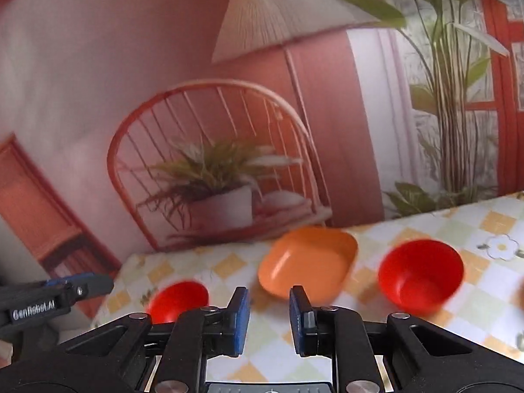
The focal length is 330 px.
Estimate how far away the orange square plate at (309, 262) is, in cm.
54.5
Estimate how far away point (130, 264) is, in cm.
72.3
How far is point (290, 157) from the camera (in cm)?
62.5
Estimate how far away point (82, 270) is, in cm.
77.2
